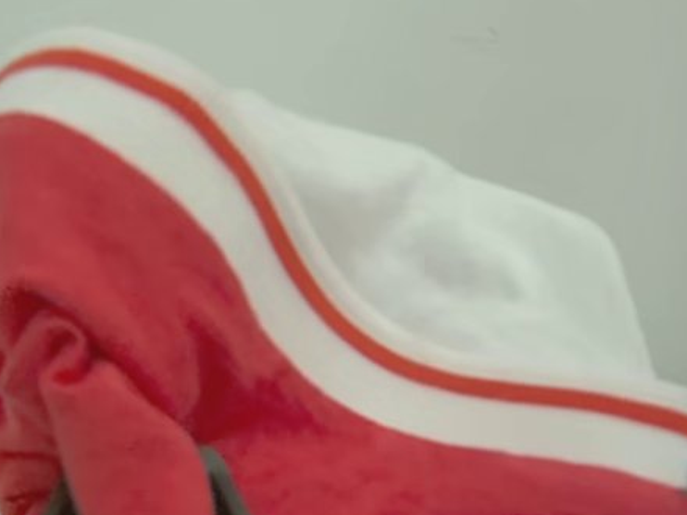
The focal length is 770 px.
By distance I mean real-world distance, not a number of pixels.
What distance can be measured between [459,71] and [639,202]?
42.8 centimetres

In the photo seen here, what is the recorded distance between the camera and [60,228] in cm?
10.4

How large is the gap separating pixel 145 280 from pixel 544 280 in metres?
0.081

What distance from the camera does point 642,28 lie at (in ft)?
3.940

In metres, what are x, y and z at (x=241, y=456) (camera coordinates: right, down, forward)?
(-0.015, 0.032, 0.120)

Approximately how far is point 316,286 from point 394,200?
2.5 cm

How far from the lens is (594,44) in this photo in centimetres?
112.7

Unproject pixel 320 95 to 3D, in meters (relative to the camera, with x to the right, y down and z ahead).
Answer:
(-0.026, -0.158, 0.822)

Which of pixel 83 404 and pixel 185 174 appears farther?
pixel 185 174

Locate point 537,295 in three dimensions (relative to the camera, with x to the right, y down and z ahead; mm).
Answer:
(35, 8, 155)

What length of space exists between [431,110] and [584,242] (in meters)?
0.787

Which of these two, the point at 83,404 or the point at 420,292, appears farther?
the point at 420,292

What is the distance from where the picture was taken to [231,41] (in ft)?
2.431

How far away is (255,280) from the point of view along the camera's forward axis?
123 millimetres

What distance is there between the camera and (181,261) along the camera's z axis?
0.372 feet

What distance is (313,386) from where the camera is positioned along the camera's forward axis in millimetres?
129

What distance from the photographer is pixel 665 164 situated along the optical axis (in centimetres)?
128.7

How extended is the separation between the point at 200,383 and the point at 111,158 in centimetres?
3.6

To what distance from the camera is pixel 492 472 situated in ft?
0.415

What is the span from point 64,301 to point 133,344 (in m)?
0.011

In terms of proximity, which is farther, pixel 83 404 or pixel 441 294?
pixel 441 294

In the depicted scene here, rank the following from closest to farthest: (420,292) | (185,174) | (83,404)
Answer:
1. (83,404)
2. (185,174)
3. (420,292)

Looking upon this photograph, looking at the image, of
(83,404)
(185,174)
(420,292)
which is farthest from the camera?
(420,292)
